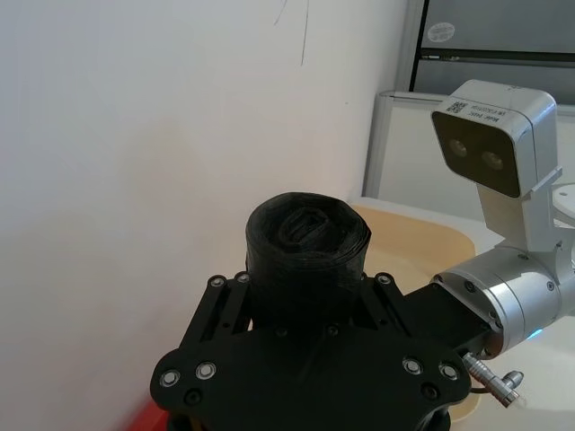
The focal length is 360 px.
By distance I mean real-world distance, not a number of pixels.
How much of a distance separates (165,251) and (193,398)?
0.615 ft

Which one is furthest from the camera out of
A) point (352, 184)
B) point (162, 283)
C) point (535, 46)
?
point (535, 46)

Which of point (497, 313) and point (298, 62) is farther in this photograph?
point (298, 62)

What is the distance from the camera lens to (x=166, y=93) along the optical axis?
0.238 m

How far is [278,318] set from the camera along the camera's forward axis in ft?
0.444

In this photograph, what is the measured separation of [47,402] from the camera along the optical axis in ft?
0.684

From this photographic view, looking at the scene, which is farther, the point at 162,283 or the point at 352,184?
the point at 352,184

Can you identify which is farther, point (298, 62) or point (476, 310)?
point (298, 62)

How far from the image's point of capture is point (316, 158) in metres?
0.547

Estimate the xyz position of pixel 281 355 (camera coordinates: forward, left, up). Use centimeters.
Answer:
(11.6, 0.2, -4.6)

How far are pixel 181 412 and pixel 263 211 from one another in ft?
0.234

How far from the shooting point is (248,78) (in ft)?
1.062

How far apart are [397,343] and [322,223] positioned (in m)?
0.050

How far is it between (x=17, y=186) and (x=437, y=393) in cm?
19.5

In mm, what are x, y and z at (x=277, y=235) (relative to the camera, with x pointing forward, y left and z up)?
(130, 4, -7)

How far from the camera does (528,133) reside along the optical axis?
129mm

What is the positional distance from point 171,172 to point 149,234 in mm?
48

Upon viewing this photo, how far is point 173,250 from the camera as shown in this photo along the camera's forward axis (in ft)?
0.935

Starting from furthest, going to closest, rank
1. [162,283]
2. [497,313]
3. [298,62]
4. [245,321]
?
[298,62], [162,283], [497,313], [245,321]

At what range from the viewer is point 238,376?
10.8 centimetres

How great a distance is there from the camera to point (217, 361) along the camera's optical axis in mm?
113

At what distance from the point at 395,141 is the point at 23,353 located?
809 millimetres

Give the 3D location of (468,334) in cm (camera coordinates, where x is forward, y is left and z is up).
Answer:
(18.5, -9.6, -6.2)
